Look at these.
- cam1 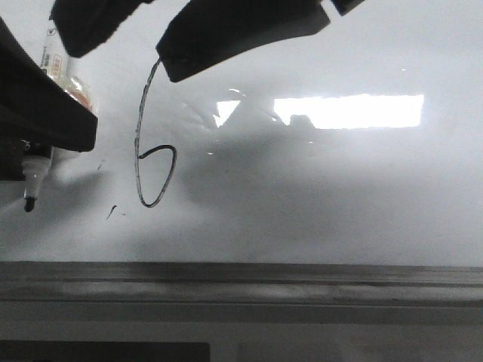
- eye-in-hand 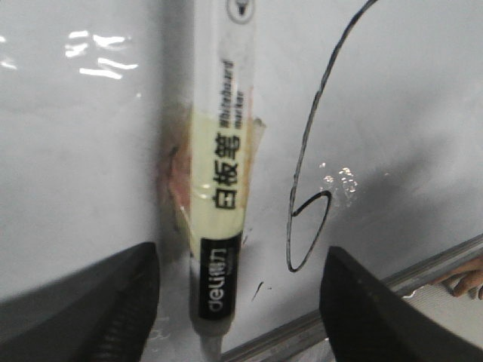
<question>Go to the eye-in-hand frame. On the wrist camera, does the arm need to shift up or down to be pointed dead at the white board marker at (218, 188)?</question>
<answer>up</answer>
